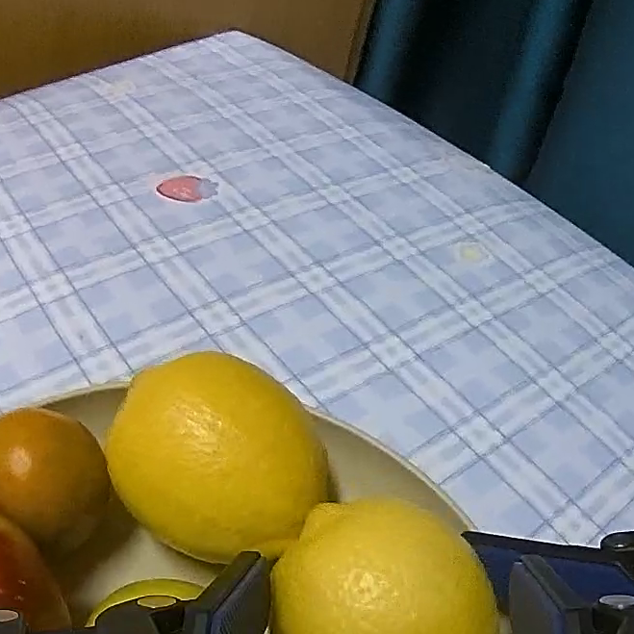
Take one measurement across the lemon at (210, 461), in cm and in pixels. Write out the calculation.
Real size ≈ 5.2 cm
Edge pixels: (153, 533), (275, 381)
Size in pixels = √((275 − 153)² + (533 − 381)²) = 195 px
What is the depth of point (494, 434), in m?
0.27
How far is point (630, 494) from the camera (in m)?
0.27
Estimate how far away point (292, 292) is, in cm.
30.1
